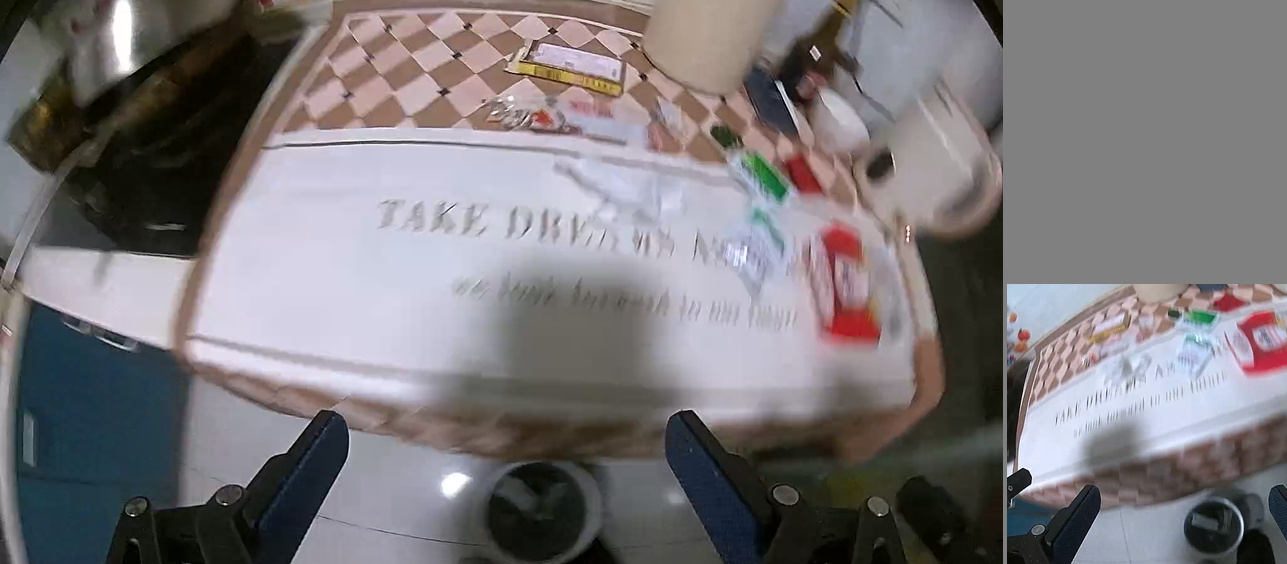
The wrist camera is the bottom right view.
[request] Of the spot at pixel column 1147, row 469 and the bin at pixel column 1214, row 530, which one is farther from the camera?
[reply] bin at pixel column 1214, row 530
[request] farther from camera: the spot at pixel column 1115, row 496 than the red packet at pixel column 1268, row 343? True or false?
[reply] True
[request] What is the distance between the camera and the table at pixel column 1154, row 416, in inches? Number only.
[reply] 13.4
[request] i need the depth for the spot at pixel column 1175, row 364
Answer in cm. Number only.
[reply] 36.3
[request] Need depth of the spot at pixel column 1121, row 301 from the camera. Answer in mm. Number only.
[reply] 583
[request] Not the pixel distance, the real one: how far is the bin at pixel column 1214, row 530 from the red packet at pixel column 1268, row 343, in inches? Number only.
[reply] 31.8
